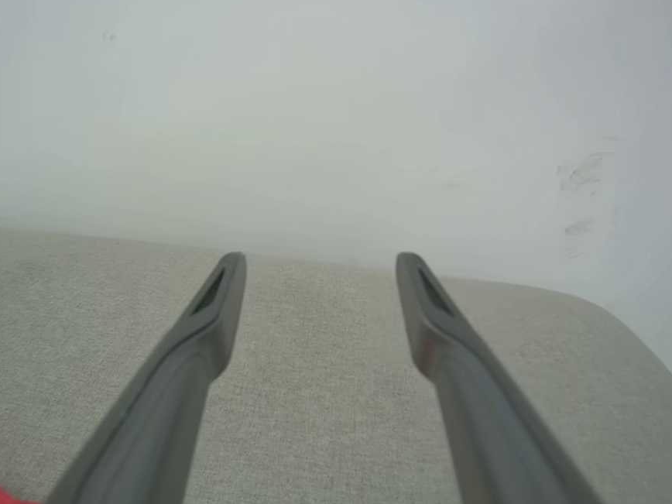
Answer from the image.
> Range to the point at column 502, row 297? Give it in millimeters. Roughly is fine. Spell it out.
Four hundred seventy-three millimetres.
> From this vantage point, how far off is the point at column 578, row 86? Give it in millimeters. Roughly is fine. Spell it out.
Five hundred twenty-six millimetres.
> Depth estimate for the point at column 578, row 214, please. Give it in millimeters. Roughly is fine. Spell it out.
Six hundred fourteen millimetres.
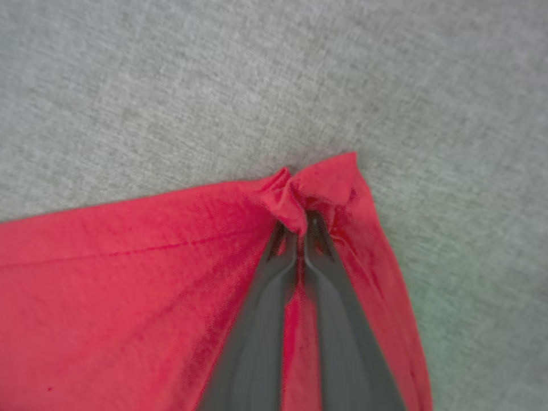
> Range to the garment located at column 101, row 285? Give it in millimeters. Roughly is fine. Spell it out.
Ninety-four millimetres.
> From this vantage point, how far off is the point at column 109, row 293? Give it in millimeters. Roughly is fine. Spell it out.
Ninety-five millimetres.
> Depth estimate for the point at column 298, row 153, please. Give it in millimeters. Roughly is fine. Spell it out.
Eighty-one millimetres.
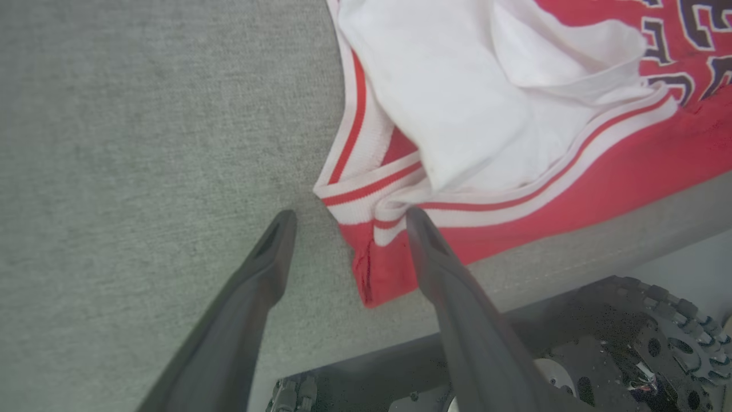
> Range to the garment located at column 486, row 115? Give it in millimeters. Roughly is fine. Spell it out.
One hundred six millimetres.
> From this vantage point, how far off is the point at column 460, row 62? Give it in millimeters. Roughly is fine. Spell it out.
One hundred ten millimetres.
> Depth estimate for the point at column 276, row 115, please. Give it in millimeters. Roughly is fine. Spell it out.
One hundred ten millimetres.
